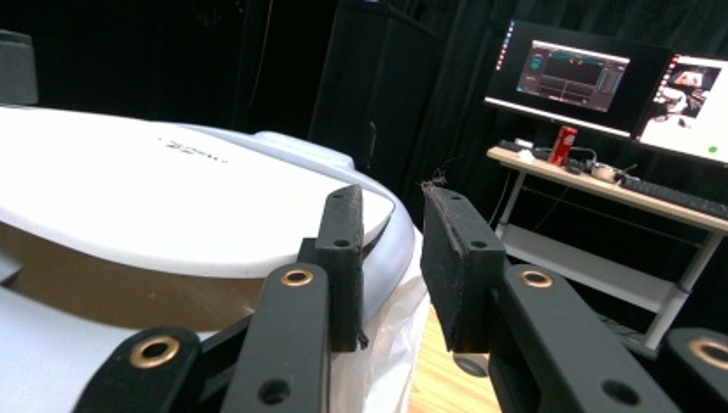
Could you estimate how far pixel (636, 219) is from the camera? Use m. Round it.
1.61m
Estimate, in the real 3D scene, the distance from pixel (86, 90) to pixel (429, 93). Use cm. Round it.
152cm
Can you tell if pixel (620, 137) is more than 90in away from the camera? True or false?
false
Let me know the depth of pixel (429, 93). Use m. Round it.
2.03m
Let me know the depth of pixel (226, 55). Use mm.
1385mm
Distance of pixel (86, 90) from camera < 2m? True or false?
true
